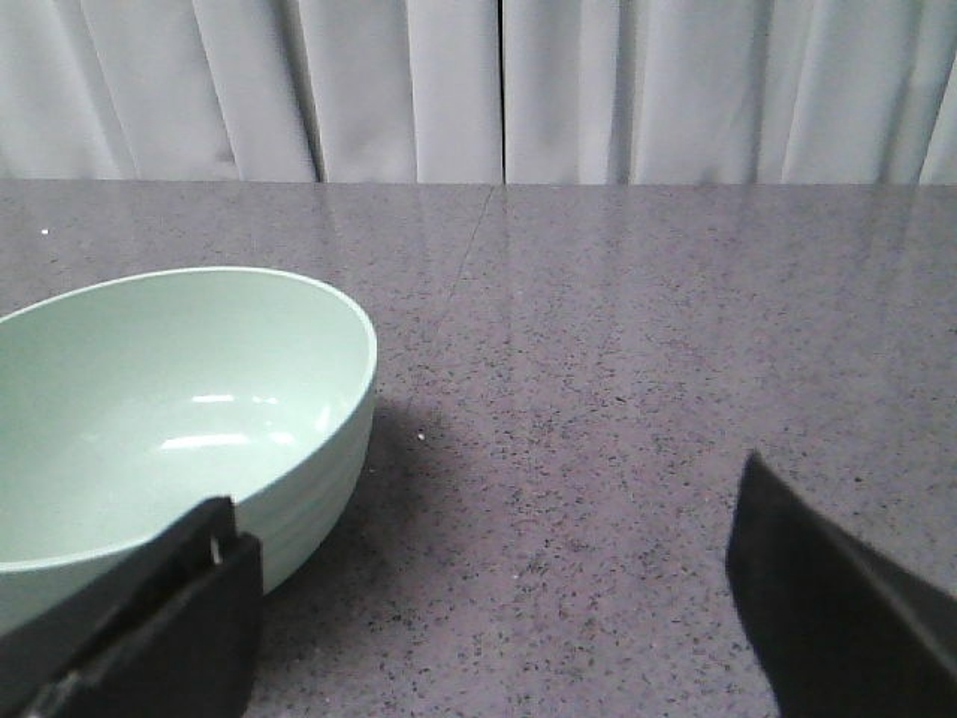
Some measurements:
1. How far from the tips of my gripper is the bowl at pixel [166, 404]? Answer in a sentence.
Measured from the fingertips, the bowl at pixel [166, 404] is 319 millimetres away.
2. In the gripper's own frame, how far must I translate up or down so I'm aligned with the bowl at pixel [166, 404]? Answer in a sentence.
The up/down move of the end effector in its own frame that lines it up with the bowl at pixel [166, 404] is 97 millimetres down.
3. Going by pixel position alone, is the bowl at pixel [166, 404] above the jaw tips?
Yes.
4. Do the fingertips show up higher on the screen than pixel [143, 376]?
No.
